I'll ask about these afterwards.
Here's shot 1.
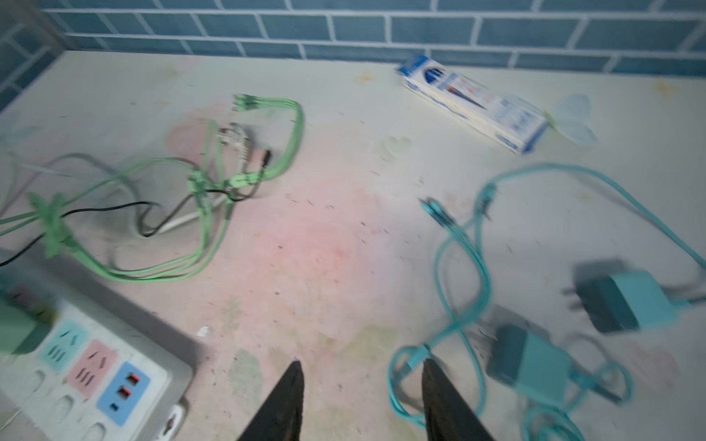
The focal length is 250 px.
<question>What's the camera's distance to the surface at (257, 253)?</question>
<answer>27.5 cm</answer>
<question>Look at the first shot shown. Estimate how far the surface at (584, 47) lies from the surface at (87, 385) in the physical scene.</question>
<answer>64.9 cm</answer>
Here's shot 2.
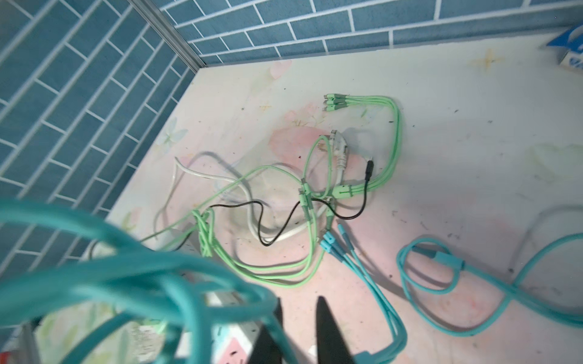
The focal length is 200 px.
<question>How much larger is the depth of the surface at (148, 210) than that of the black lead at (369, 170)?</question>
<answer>19.5 cm</answer>
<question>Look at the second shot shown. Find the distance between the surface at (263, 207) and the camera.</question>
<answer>31.0 cm</answer>
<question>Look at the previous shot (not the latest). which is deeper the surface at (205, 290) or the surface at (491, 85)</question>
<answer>the surface at (491, 85)</answer>
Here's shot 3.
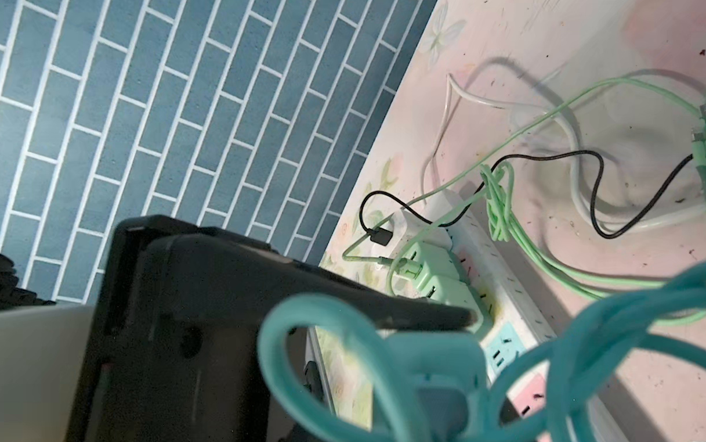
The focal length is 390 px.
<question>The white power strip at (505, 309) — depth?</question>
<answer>29.2 cm</answer>
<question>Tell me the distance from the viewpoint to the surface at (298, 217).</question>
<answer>77.8 cm</answer>
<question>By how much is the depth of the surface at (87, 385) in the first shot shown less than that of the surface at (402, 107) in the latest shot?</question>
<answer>41.1 cm</answer>
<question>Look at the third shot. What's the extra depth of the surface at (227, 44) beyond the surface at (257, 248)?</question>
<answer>46.9 cm</answer>
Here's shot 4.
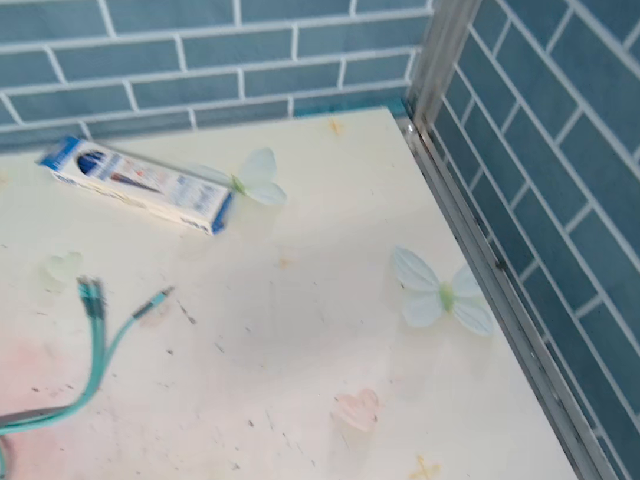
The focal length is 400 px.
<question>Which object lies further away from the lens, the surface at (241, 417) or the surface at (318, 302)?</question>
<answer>the surface at (318, 302)</answer>
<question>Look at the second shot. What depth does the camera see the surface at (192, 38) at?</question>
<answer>56.8 cm</answer>
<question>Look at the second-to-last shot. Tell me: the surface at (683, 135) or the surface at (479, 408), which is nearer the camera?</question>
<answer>the surface at (479, 408)</answer>
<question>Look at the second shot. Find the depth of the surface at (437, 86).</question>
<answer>26.7 cm</answer>
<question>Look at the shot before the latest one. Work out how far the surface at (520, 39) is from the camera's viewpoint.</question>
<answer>39.8 cm</answer>
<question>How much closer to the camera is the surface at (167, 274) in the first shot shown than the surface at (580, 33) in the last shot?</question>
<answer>8.4 cm</answer>
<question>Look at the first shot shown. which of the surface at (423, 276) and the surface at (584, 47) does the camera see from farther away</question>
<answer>the surface at (584, 47)</answer>
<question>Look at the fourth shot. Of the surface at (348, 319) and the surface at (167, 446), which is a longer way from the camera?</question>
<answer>the surface at (348, 319)</answer>
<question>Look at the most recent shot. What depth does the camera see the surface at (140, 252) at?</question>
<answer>37.7 cm</answer>
